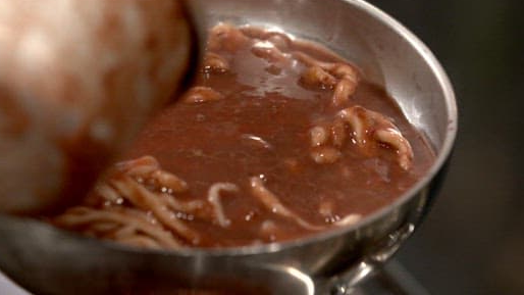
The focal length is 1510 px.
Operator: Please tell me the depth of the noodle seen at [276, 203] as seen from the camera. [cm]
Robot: around 58.8 cm
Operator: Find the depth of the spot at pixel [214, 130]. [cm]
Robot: around 63.0 cm
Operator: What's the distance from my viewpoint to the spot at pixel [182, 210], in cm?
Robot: around 58.3 cm
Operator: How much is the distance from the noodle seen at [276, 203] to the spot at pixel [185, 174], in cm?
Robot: around 4.1 cm
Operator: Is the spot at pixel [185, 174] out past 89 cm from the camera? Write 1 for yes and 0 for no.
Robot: 0
